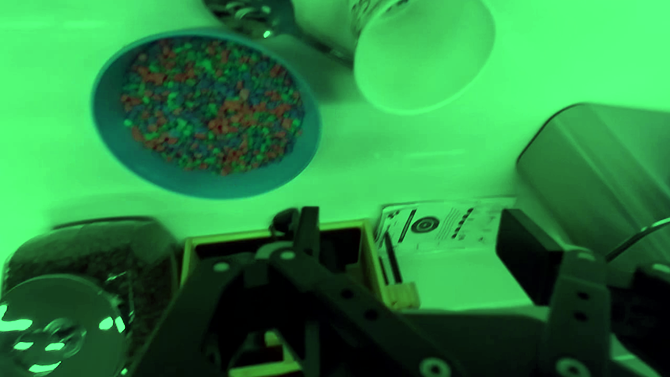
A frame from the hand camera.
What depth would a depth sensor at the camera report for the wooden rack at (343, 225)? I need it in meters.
The camera sees the wooden rack at (343, 225) at a depth of 0.541 m.

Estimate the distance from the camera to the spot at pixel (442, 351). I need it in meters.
The distance between the lens and the spot at pixel (442, 351) is 0.073 m.

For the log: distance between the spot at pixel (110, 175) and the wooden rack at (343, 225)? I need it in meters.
Between the spot at pixel (110, 175) and the wooden rack at (343, 225), the distance is 0.290 m.

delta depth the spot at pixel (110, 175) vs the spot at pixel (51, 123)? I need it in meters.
The spot at pixel (110, 175) is more remote from the camera than the spot at pixel (51, 123) by 0.060 m.

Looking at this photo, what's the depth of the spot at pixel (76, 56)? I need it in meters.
The depth of the spot at pixel (76, 56) is 0.313 m.

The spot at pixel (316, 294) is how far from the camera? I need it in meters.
The spot at pixel (316, 294) has a depth from the camera of 0.093 m.

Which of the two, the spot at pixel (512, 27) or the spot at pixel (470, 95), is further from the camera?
Of the spot at pixel (512, 27) and the spot at pixel (470, 95), the more remote from the camera is the spot at pixel (470, 95).

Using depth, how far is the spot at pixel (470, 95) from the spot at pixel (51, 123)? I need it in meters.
The segment joining the spot at pixel (470, 95) and the spot at pixel (51, 123) has a length of 0.411 m.

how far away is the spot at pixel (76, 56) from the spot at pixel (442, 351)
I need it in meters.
The Euclidean distance from the spot at pixel (442, 351) to the spot at pixel (76, 56) measures 0.362 m.

